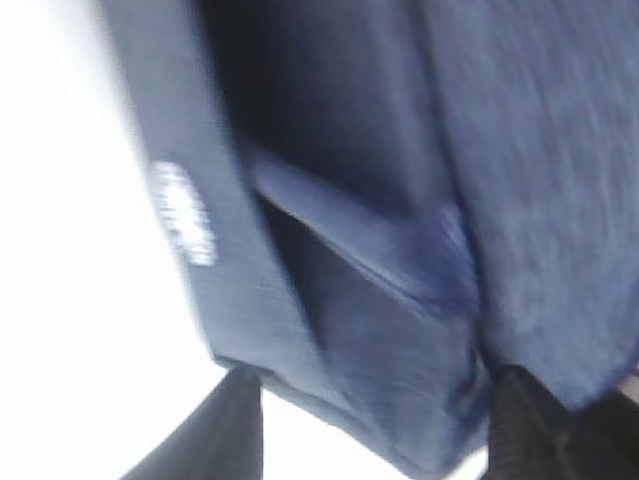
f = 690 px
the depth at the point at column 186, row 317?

About 0.29 meters.

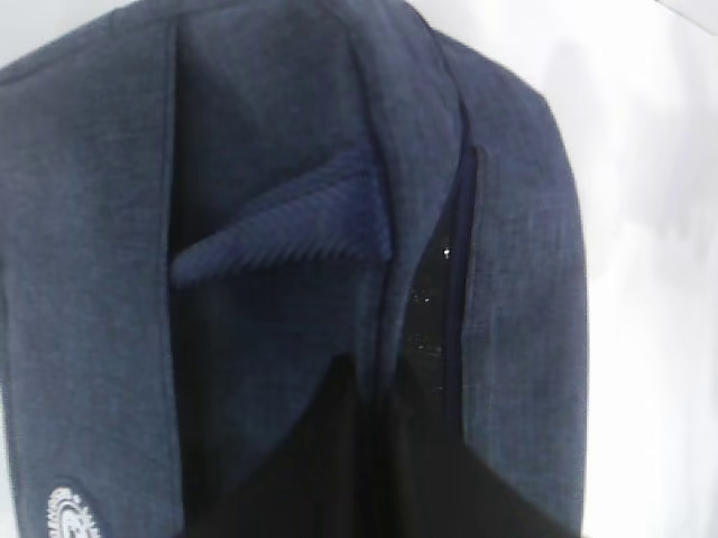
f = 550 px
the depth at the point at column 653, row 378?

About 0.51 meters.

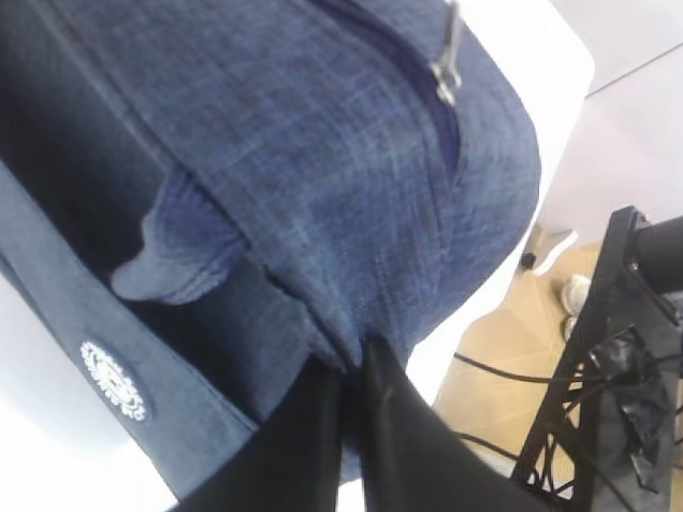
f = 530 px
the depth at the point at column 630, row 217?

About 0.58 meters.

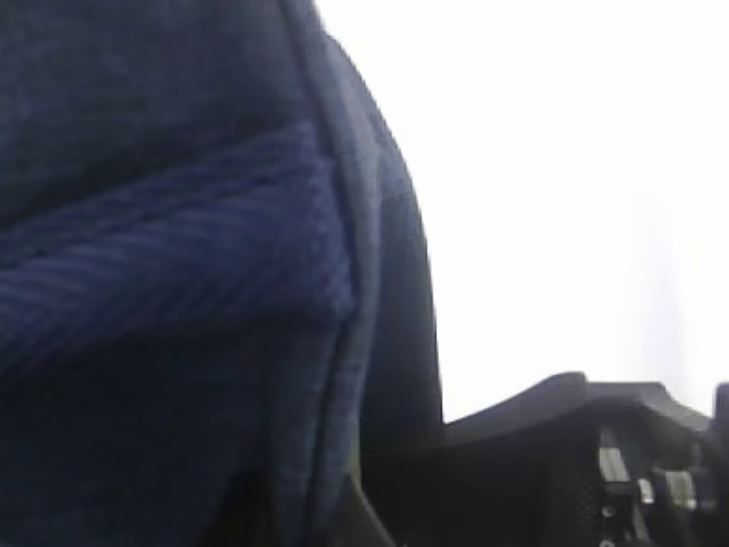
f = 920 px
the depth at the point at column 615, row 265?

About 0.56 meters.

